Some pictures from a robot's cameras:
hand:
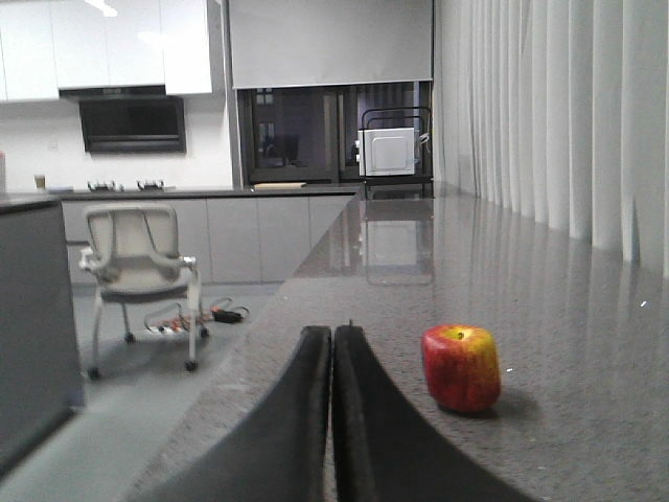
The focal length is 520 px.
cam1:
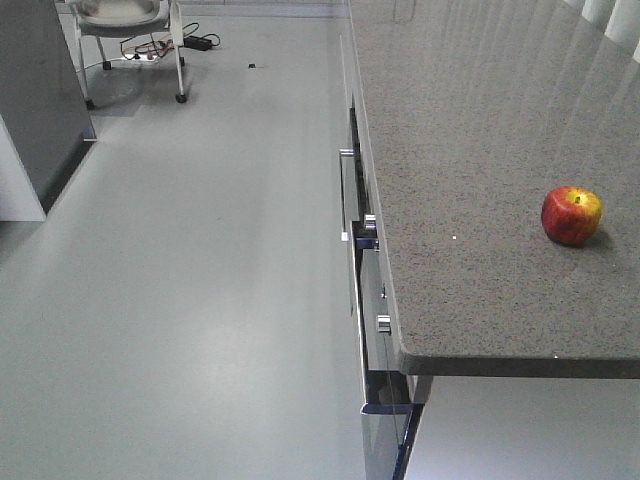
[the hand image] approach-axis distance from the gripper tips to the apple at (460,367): 250 millimetres
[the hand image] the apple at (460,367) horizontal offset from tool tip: Right: 105 millimetres
